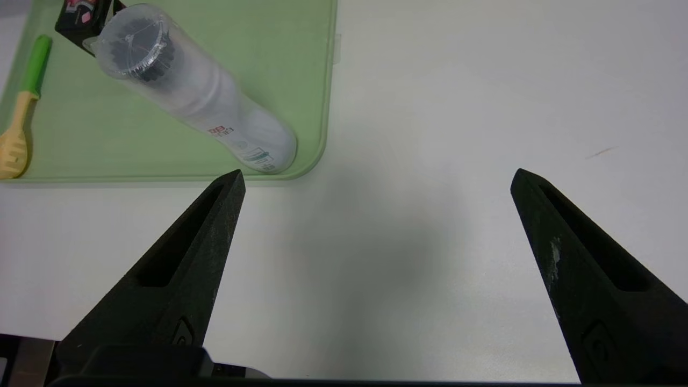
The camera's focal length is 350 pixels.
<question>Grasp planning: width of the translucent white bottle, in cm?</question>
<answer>About 3.6 cm</answer>
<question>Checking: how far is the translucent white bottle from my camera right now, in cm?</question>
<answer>About 14.9 cm</answer>
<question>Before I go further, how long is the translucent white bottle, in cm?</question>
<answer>About 14.3 cm</answer>
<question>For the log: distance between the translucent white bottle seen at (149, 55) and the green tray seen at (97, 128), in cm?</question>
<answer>About 26.1 cm</answer>
